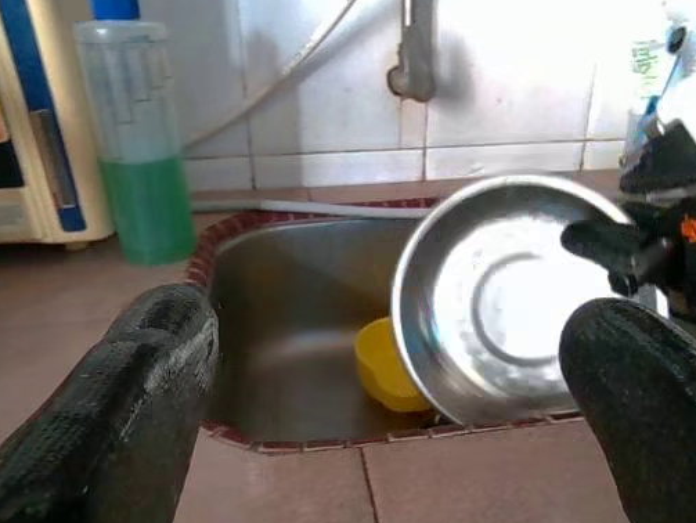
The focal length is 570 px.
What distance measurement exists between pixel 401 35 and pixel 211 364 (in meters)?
0.473

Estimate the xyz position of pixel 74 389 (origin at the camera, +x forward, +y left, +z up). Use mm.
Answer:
(68, 33, -16)

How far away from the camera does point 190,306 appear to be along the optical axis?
0.093 m

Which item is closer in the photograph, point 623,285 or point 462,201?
point 623,285

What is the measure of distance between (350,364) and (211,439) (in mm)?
298

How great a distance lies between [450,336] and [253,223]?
0.781 feet

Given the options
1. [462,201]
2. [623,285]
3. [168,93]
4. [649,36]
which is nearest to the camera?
[623,285]

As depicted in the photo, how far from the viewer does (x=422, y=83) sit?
513mm

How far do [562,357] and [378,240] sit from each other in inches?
17.39

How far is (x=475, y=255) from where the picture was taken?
0.342m

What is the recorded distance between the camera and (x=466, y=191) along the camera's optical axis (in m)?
0.316

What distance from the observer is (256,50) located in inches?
21.40

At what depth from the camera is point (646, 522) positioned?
76mm

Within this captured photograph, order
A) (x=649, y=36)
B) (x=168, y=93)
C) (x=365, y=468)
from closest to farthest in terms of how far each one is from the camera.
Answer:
(x=365, y=468)
(x=168, y=93)
(x=649, y=36)

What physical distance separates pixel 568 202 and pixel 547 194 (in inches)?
0.48

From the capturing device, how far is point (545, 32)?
1.908 ft

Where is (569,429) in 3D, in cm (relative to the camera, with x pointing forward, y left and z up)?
(24.7, -10.0, -7.6)

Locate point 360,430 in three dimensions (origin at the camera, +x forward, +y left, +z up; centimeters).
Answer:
(45.8, -1.0, -14.1)

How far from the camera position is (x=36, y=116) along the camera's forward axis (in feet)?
1.235

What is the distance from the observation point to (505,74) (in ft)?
1.937

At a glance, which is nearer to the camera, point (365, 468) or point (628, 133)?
point (365, 468)

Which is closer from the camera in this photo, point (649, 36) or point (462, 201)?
point (462, 201)

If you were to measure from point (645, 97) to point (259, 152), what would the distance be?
0.381 meters
